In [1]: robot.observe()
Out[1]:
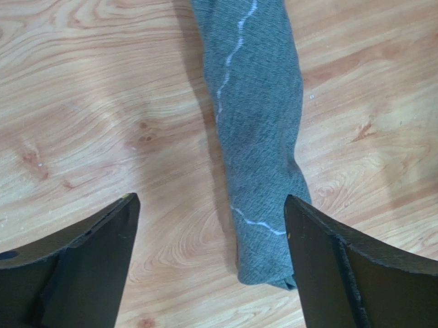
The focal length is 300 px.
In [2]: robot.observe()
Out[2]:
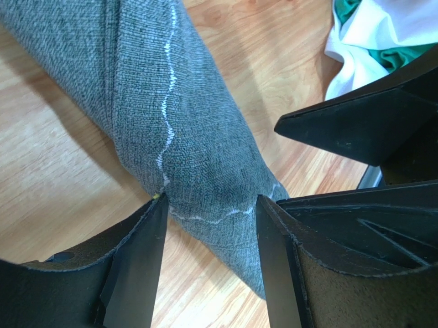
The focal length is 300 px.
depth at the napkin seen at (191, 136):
134mm
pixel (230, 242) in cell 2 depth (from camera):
165mm
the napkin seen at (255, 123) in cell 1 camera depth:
213mm
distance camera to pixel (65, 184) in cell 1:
237mm
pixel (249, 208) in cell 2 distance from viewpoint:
164mm
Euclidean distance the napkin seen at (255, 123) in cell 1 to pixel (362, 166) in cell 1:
126mm
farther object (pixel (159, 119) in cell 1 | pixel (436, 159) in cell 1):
pixel (436, 159) in cell 1
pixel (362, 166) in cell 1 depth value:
274mm
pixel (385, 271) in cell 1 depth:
65mm
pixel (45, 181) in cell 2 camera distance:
128mm
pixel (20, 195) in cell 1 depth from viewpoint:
233mm
